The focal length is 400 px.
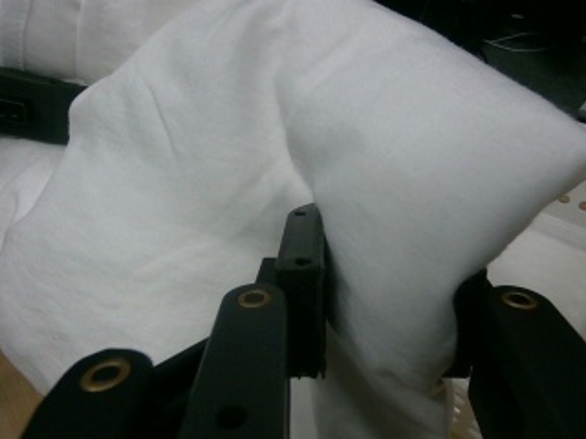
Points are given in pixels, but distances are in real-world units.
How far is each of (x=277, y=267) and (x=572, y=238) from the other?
0.30m

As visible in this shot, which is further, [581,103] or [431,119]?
[581,103]

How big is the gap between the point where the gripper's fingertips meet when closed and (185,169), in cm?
6.0

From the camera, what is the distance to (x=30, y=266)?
14.6 cm

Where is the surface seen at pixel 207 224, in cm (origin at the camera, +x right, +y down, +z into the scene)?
(-2.5, 0.1, 11.9)

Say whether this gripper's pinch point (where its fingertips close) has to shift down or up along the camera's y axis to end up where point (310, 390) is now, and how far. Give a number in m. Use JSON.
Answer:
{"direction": "down", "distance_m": 0.032}

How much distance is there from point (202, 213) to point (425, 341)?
0.07 metres

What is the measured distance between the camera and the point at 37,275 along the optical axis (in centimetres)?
14.5

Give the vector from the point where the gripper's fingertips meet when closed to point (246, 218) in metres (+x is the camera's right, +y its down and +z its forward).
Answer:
(-0.030, -0.007, 0.002)

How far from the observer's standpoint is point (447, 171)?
0.07m

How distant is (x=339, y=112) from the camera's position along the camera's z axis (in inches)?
3.46

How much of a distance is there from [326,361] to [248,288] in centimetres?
2.9

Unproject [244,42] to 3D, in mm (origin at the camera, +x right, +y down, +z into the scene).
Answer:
(-14, -50, 114)

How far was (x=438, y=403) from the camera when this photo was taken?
0.273 feet

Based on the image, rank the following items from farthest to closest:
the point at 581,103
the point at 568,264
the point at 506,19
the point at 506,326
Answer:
the point at 506,19 > the point at 581,103 > the point at 568,264 > the point at 506,326

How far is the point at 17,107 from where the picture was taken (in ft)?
0.50

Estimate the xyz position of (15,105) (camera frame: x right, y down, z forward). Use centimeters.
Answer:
(-10.1, -4.2, 15.2)

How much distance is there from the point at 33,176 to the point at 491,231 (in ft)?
0.54

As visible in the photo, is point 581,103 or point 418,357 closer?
point 418,357

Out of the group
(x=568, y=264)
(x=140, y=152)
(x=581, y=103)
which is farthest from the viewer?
(x=581, y=103)

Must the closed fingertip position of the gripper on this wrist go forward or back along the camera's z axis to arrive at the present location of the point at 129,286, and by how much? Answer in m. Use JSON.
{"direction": "forward", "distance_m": 0.026}

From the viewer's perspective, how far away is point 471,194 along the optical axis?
0.07 m

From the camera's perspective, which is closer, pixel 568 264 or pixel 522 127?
pixel 522 127

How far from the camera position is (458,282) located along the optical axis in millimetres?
71

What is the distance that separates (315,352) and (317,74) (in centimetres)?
6.3

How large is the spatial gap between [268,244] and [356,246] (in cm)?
3.5

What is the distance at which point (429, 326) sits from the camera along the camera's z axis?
0.244 feet
